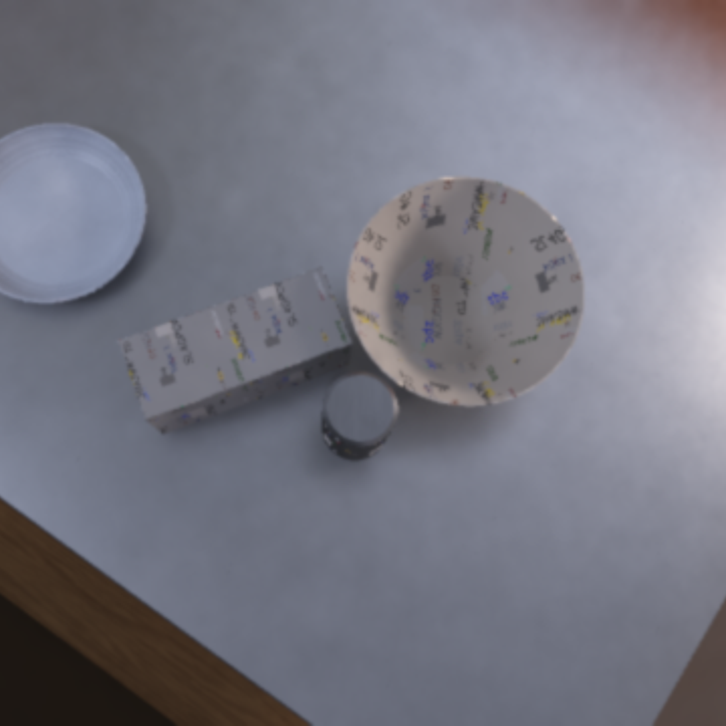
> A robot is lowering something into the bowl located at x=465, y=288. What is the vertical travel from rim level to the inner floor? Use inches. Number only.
4.4
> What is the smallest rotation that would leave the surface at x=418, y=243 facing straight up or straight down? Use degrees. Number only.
61
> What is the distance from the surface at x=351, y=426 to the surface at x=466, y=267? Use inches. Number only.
9.5
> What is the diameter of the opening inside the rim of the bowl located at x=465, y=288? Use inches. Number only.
8.3
